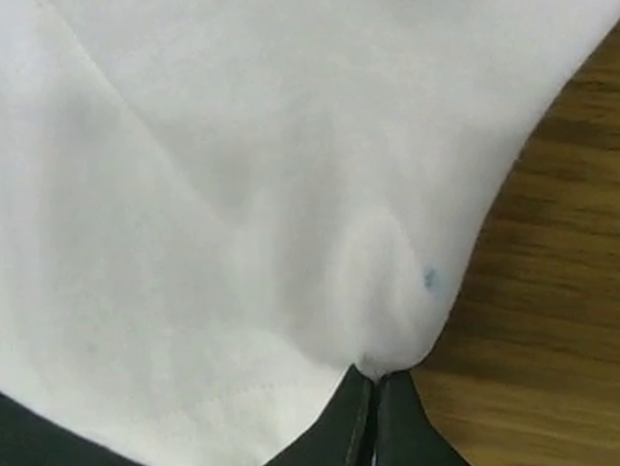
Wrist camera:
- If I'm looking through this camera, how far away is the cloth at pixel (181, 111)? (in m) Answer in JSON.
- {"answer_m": 0.131}
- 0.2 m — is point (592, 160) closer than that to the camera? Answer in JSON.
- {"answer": true}
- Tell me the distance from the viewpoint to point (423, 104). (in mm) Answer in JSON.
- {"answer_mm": 113}
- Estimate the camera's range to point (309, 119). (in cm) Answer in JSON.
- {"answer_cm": 12.3}
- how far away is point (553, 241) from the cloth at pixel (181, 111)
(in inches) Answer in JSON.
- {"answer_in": 2.6}
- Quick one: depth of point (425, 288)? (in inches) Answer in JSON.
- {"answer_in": 5.1}
